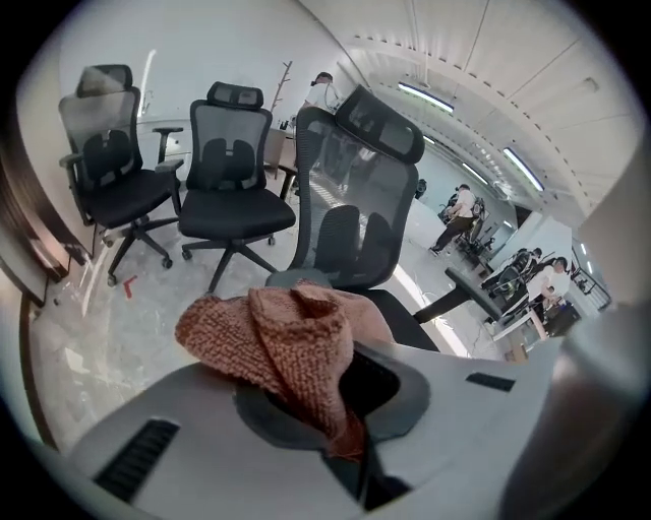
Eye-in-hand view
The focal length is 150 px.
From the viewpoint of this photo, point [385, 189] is 508 mm away.
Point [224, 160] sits 738 mm from the camera.
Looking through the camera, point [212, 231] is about 498 mm away.
